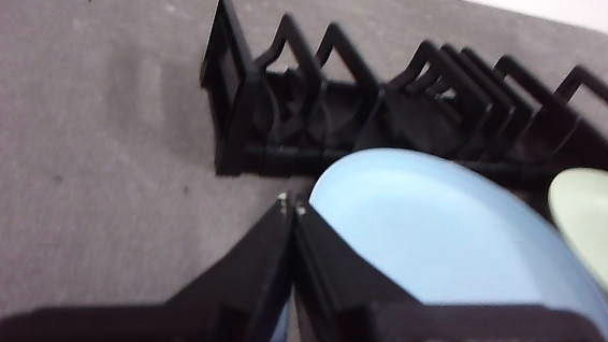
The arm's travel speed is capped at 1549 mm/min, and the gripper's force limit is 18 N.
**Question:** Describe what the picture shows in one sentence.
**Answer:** A black gripper is over a light blue plate, with part of a pale green dish at the right and a black slotted rack behind them on a grey surface.

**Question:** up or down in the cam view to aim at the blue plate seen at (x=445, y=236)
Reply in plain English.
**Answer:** I'd say down.

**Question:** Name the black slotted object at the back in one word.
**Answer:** Rack

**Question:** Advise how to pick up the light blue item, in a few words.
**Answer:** Grip it gently by the rim.

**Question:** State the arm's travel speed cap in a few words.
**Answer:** 1549 mm/min

